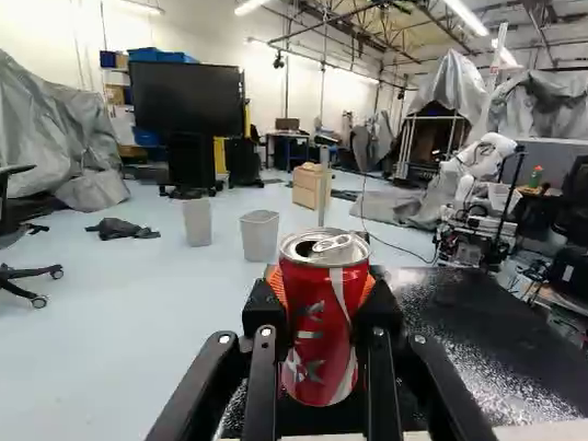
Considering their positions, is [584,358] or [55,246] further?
[55,246]

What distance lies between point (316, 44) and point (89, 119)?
5796 mm

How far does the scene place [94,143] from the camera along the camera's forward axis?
141.80 inches

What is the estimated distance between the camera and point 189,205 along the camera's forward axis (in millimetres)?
2504

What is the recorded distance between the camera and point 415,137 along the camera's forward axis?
4.896m

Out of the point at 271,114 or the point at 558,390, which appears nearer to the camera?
the point at 558,390

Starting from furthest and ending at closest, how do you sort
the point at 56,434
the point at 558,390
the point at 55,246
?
the point at 55,246 > the point at 56,434 > the point at 558,390

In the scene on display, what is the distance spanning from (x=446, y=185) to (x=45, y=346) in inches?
124.81

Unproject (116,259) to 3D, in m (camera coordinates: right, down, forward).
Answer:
(-1.441, 0.327, 2.316)

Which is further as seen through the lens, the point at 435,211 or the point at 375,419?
the point at 435,211

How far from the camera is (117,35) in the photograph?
4.942m

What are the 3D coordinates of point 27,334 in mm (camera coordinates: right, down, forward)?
(-1385, 598, 1482)

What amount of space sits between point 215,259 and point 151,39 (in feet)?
16.583

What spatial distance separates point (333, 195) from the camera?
480.9cm

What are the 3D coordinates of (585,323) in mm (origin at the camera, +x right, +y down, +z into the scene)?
(1456, 517, 1111)

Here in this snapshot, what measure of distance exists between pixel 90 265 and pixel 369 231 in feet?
8.636

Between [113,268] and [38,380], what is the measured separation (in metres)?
1.050

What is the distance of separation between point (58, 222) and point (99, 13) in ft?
12.768

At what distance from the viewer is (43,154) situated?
118.46 inches

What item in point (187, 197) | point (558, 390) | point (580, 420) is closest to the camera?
point (580, 420)

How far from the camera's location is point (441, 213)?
227.4 cm

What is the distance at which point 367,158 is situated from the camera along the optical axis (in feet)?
25.159

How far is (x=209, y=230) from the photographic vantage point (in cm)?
254.5
